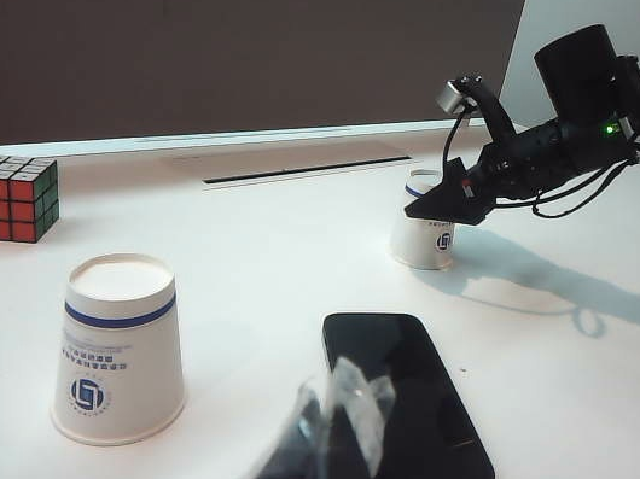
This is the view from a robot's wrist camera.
(1) Is the gripper going to be short of the black phone at <402, 395> even after moving 30 centimetres in the direction it points?
Solution: no
(2) The gripper must shift which way to line up with the black phone at <402, 395>, left or right?
Solution: I'm going with right.
